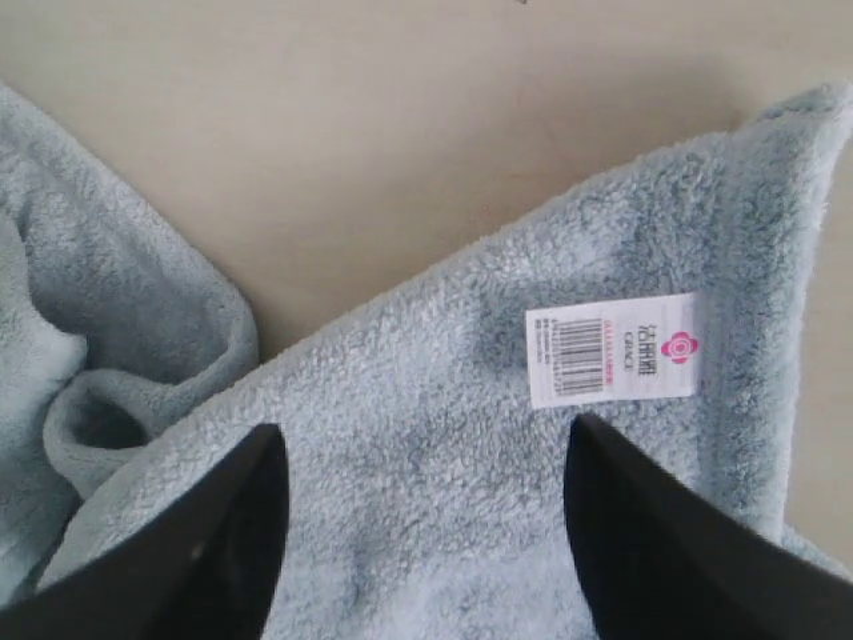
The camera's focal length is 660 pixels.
1. Which way is the towel near 123,330 from the gripper, left or right?
A) left
B) right
A)
2. Along the approach direction, how far is the towel near 123,330 past the fingertips?
A) 2.9 centimeters
B) 4.8 centimeters
C) 13.7 centimeters
D) 8.1 centimeters
C)
